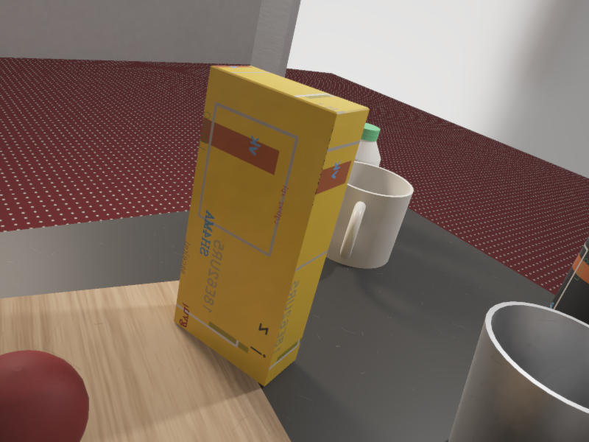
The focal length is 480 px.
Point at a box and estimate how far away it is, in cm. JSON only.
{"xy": [263, 214], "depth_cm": 27.3}
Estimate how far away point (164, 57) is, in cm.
444.3
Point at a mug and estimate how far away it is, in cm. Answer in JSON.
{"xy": [375, 218], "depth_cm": 45.5}
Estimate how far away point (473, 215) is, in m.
2.631
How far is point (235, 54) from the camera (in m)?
5.174
